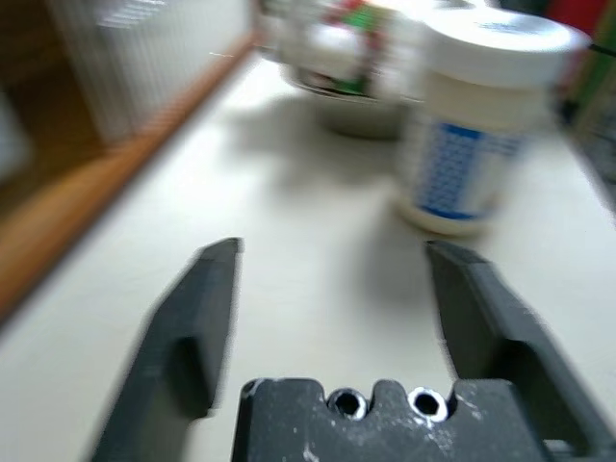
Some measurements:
(1) Report the depth value at the surface at (467, 266). Answer in a sentence.
Solution: It's 8.9 centimeters away.
(2) Report the depth value at the surface at (213, 406). Answer in a sentence.
Solution: It's 8.2 centimeters away.
(3) Report the depth value at the surface at (473, 113). Answer in a sentence.
Solution: It's 18.6 centimeters away.
(4) Report the depth value at the surface at (598, 436). Answer in a sentence.
Solution: It's 5.6 centimeters away.
(5) Report the depth value at the surface at (264, 395). Answer in a sentence.
Solution: It's 6.1 centimeters away.
(6) Report the depth value at the surface at (319, 205). Answer in a sentence.
Solution: It's 25.9 centimeters away.
